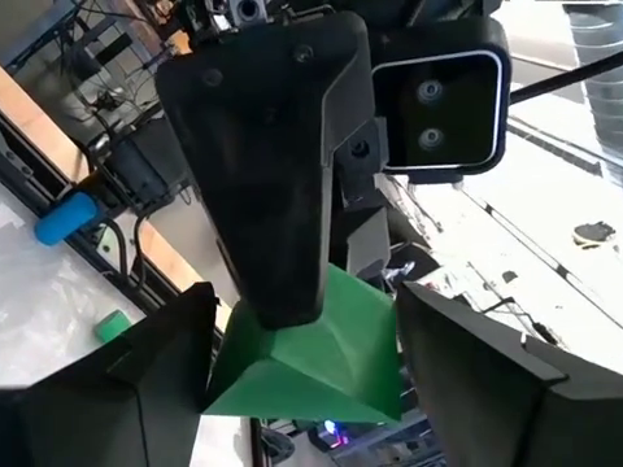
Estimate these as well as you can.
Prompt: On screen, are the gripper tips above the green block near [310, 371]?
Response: Yes.

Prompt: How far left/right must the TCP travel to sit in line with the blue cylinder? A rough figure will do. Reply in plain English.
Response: Should be 20 centimetres left.

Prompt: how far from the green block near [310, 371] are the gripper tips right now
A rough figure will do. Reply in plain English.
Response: 3 centimetres from the fingertips.

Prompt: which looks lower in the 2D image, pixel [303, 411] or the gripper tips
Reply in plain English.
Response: Pixel [303, 411] is lower in the 2D image.

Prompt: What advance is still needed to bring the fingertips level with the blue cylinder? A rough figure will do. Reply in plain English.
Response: About 32 centimetres.

